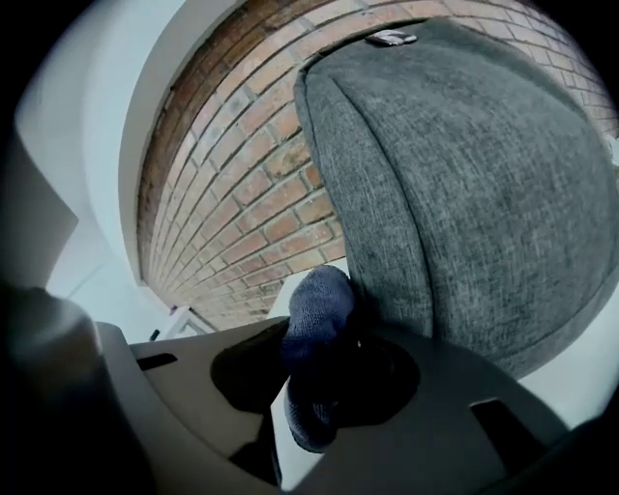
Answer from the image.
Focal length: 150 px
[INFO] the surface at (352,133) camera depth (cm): 7.3
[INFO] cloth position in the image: (317,310)
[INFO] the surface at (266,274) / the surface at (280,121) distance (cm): 42.5
